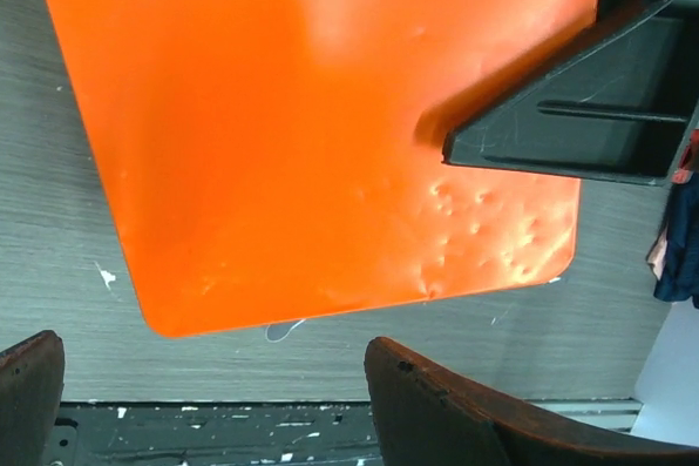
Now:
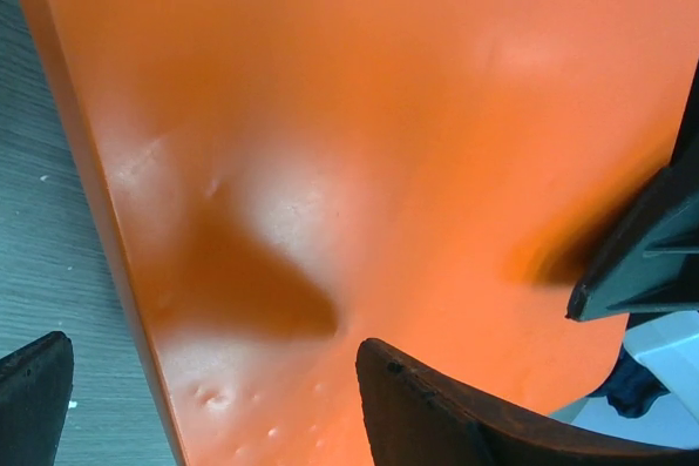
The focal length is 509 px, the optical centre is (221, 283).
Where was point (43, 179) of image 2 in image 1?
[59, 89]
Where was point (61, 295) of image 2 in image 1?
[86, 180]
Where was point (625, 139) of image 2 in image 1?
out of view
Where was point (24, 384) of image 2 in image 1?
on the gripper
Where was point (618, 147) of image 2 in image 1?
out of view
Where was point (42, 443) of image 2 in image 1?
on the gripper
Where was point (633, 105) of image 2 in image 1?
out of view
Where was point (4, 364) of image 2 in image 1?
on the gripper
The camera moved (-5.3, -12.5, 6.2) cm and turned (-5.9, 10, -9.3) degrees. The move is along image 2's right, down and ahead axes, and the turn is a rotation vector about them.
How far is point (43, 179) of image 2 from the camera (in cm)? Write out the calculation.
Match in image 1: (59, 89)
Lens distortion: small
Corrected for the turn = (59, 89) rotated by (5.9, -10, 9.3) degrees = (-13, -25)
Disparity in y = -25 - 179 = -204 px
Pixels from centre = -25 - 283 = -308 px
Depth = (focal length × move down - pixels from centre × move ahead) / disparity = (509 × (-12.5) - (-308) × 6.2) / (-204) = (-6362.5 - (-1909.6)) / (-204) = -4452.9 / (-204) = 21.8 cm
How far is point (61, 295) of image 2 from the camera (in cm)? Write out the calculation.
Match in image 1: (86, 180)
Lens distortion: small
Corrected for the turn = (86, 180) rotated by (5.9, -10, 9.3) degrees = (5, 85)
Disparity in y = 85 - 295 = -210 px
Pixels from centre = 85 - 283 = -198 px
Depth = (focal length × move down - pixels from centre × move ahead) / disparity = (509 × (-12.5) - (-198) × 6.2) / (-210) = (-6362.5 - (-1227.6)) / (-210) = -5134.9 / (-210) = 24.5 cm
